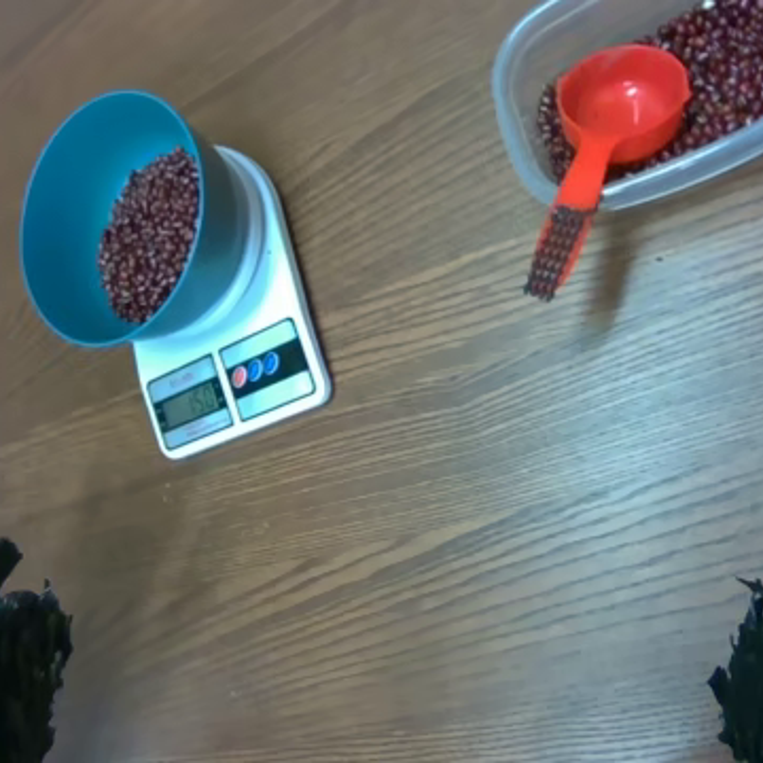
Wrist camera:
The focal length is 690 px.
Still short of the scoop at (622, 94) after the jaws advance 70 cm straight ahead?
Nope.
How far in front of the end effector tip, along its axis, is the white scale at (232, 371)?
37.9 cm.
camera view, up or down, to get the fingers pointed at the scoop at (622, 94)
Up.
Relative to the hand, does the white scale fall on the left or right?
Left.
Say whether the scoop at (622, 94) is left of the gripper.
Nope.
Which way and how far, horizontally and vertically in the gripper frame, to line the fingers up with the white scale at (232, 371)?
Left by 12.9 cm, down by 13.0 cm.
